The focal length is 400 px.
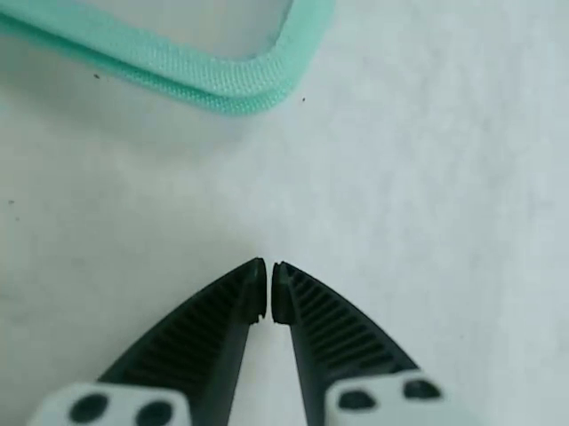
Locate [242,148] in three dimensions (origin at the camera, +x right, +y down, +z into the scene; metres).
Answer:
(-0.022, -0.027, 0.169)

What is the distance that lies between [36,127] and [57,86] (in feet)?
0.058

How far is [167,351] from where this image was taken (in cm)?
9.3

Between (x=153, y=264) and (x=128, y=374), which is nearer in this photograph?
(x=128, y=374)

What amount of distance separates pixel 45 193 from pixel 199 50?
8.1cm

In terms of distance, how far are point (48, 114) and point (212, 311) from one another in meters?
0.106

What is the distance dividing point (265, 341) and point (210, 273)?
35 mm

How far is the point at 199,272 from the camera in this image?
0.158m

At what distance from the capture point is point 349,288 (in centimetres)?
17.8

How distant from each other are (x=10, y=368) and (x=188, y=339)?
3.72 inches

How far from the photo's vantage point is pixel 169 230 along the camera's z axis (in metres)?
0.158

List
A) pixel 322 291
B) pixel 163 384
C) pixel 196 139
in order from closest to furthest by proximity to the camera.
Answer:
pixel 163 384 → pixel 322 291 → pixel 196 139

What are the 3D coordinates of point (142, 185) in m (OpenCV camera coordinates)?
(-0.059, -0.011, 0.157)

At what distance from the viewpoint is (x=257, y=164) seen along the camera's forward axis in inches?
6.67

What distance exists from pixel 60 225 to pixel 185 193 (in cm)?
4.7

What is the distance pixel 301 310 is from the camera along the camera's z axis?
110 mm

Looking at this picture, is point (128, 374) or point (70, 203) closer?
point (128, 374)

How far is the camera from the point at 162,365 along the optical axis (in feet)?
0.290

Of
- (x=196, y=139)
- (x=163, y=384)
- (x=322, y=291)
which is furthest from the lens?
(x=196, y=139)

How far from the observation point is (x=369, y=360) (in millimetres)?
90

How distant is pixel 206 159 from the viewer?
164 mm

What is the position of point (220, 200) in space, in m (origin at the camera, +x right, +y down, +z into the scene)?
(-0.030, -0.005, 0.164)
